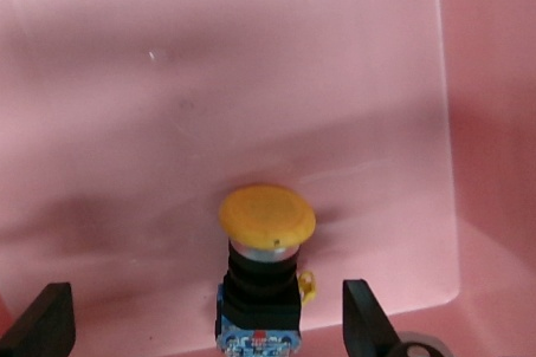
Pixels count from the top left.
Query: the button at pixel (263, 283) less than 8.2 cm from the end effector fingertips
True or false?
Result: True.
